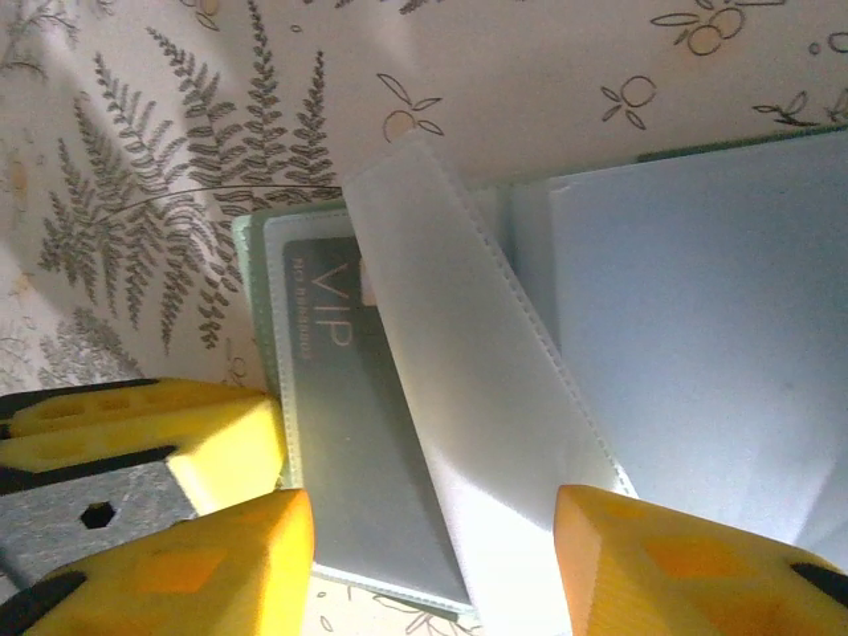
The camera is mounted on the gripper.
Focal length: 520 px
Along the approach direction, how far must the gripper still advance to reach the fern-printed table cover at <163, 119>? about 0.102 metres
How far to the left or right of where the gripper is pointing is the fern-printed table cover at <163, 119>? 0.083 metres left
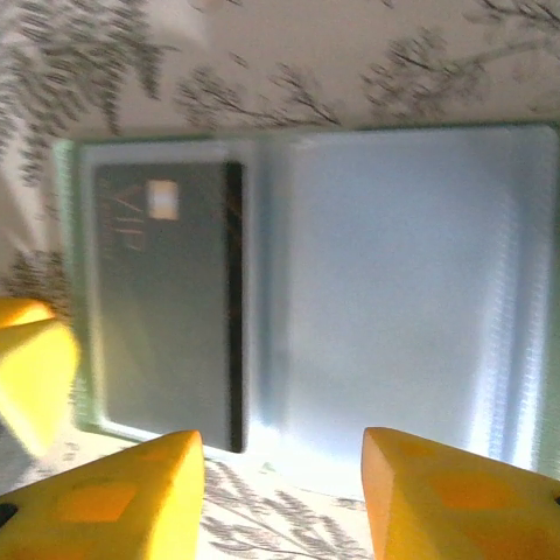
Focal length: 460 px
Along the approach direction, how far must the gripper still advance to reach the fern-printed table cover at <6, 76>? about 0.111 metres
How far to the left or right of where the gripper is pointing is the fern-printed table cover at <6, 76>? 0.099 metres left
